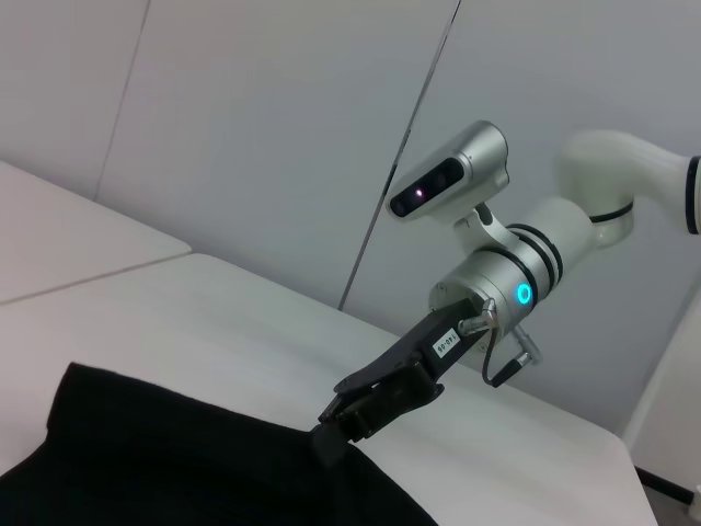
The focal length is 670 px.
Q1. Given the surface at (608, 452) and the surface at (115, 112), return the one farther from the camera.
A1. the surface at (115, 112)

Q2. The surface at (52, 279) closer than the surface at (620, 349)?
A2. yes

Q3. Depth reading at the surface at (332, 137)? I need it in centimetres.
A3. around 83 centimeters

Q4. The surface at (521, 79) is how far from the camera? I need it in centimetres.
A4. around 77 centimeters

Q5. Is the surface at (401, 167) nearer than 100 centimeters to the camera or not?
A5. yes

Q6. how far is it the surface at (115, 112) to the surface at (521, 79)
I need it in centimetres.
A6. around 51 centimeters

